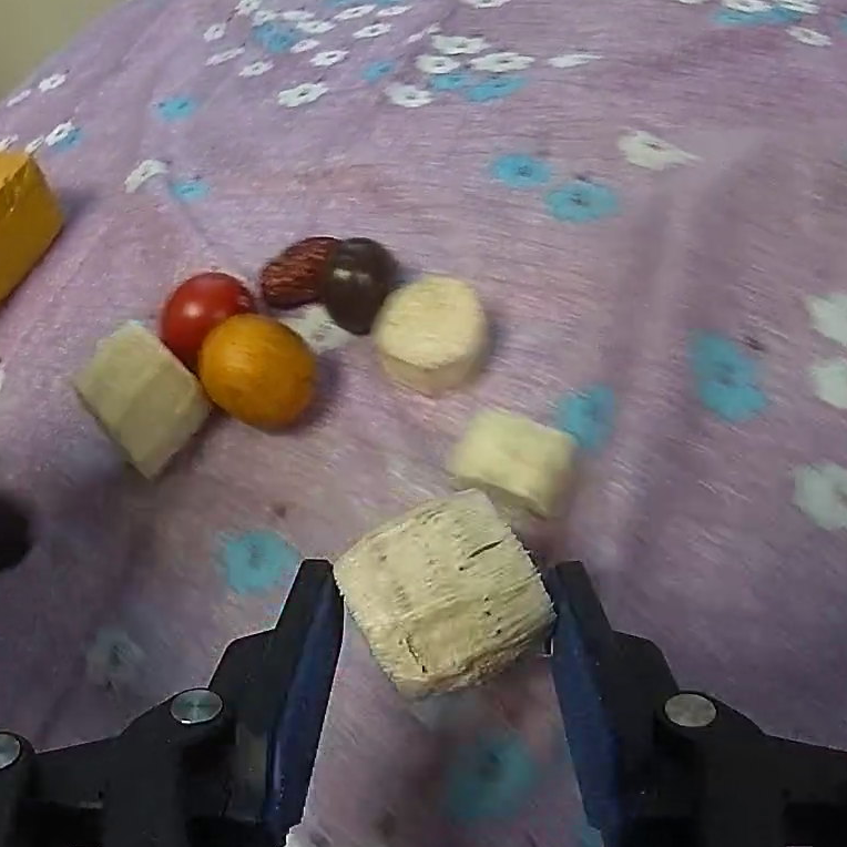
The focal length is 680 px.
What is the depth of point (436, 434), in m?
0.17
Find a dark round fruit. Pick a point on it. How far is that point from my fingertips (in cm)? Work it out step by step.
Where the fingertips would meet: pixel (440, 590), depth ≈ 12.9 cm
Dark round fruit: pixel (363, 271), depth ≈ 18.6 cm
Ahead = object depth - fingertip depth = 18.6 - 12.9 = 5.7 cm
Right of the fingertips ≈ -2.1 cm
Down from the fingertips ≈ -7.3 cm
Total distance = √(ahead² + right² + down²) = √(5.7² + (-2.1)² + (-7.3)²) = 9.5 cm
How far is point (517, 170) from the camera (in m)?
0.23
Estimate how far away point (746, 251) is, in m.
0.19
